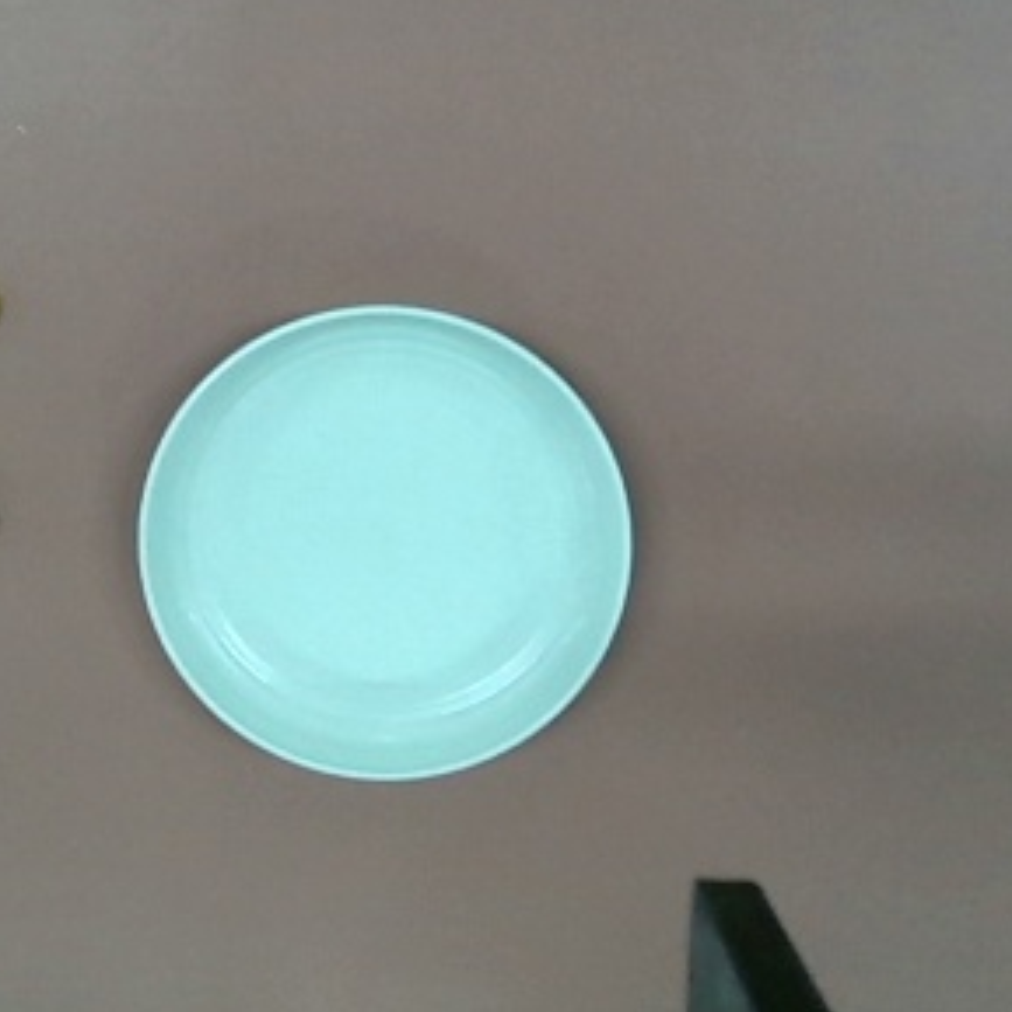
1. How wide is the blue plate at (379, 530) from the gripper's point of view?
0.196 m
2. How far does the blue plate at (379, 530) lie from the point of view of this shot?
0.566 m
